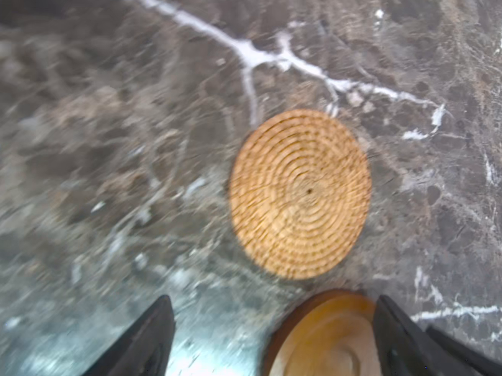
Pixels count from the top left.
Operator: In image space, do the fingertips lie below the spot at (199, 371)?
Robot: No.
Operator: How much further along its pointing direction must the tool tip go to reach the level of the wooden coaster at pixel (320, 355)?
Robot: About 41mm.
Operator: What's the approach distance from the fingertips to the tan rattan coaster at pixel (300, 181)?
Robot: About 88mm.
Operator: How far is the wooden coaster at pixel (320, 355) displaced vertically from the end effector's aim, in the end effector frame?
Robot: Down: 103mm.
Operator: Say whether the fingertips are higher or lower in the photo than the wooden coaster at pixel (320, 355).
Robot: Higher.
